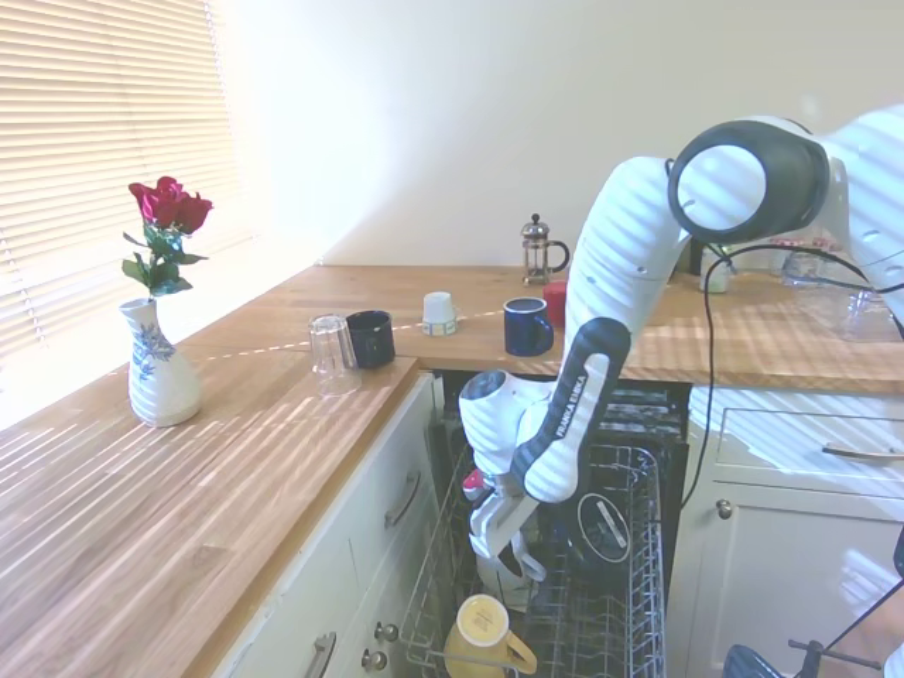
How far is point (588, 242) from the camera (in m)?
0.603
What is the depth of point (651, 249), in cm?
57.3
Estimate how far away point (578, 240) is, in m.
0.624
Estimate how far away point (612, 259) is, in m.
0.586
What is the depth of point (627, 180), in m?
0.563
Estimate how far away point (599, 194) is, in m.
0.594
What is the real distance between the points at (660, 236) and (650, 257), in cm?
2.3
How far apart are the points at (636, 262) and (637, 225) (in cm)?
3.9
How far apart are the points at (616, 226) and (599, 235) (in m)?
0.021
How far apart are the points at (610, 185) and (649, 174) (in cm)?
3.9
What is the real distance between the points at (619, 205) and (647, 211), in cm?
2.8
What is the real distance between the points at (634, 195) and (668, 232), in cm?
5.3
